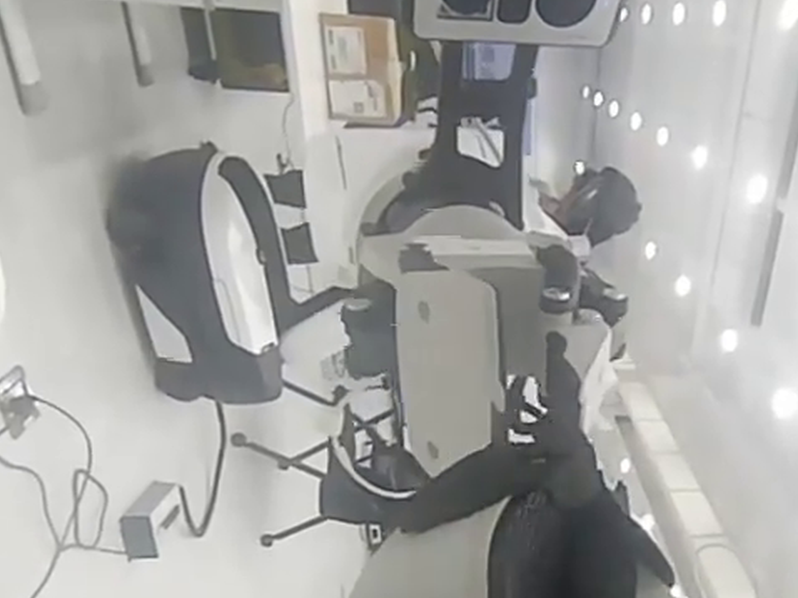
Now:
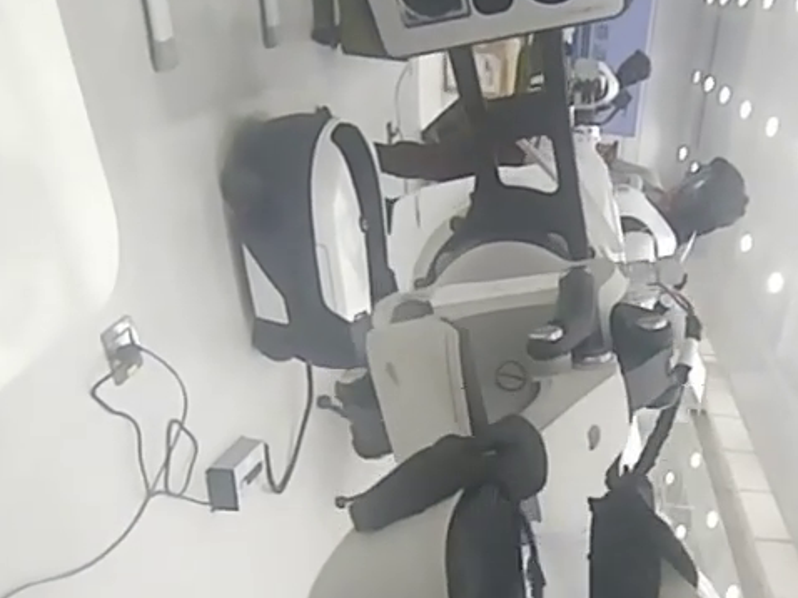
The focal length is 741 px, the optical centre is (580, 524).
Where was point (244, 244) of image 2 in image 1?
[137, 285]
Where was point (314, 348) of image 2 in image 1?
[223, 385]
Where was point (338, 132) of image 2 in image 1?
[225, 166]
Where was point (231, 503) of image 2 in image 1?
[149, 551]
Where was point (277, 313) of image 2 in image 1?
[180, 352]
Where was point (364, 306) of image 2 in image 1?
[271, 337]
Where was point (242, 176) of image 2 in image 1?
[129, 216]
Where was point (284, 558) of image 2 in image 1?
out of view
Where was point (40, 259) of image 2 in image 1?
out of view
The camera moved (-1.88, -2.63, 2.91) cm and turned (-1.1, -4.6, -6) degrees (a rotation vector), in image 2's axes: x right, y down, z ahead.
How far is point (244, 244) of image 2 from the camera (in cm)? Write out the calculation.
Match in image 1: (137, 285)
Lens distortion: small
Corrected for the turn = (137, 285) rotated by (1.1, 4.6, 6) degrees = (238, 239)
Shift in x = 238 - 244 = -6 px, too small to triangulate
Depth: about 207.4 cm
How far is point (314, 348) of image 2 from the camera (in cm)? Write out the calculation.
Match in image 1: (223, 385)
Lens distortion: small
Corrected for the turn = (223, 385) rotated by (1.1, 4.6, 6) degrees = (309, 343)
Shift in x = 309 - 314 = -5 px, too small to triangulate
Depth: about 228.4 cm
